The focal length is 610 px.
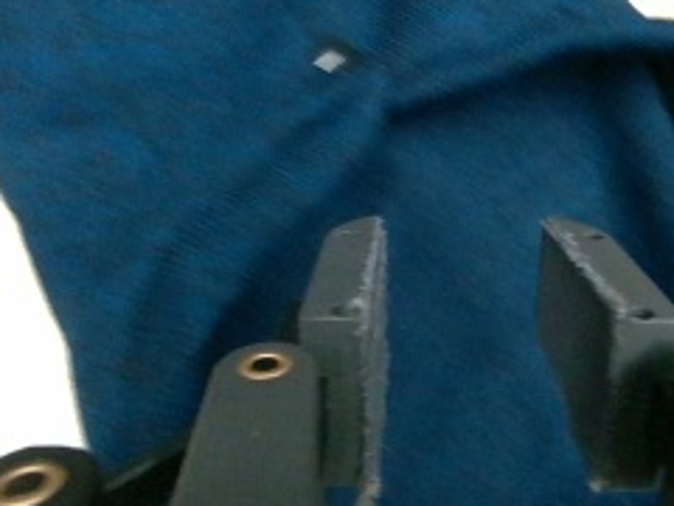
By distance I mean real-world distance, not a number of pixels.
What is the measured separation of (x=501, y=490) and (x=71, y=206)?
132 mm

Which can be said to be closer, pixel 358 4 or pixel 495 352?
pixel 495 352

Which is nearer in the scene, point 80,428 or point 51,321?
point 80,428

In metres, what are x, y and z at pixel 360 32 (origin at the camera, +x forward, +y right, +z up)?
(0.193, 0.008, 0.070)

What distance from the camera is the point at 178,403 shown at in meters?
0.147

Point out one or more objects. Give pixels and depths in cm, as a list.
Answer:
- blue cloth [237, 147]: 17.7 cm

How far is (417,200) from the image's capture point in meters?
0.176

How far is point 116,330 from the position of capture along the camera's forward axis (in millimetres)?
151

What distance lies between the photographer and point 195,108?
0.596ft

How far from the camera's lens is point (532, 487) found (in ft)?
0.476

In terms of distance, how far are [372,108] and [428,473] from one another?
0.103 metres

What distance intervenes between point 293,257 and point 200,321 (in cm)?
3.0

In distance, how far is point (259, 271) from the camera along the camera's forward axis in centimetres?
16.7

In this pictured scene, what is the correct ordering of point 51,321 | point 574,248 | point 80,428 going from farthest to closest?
point 51,321
point 80,428
point 574,248

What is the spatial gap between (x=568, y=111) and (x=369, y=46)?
6.6 cm

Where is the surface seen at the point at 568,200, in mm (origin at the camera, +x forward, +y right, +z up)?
(176, 69, 16)

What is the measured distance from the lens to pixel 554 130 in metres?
0.182

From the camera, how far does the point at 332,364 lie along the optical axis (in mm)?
77
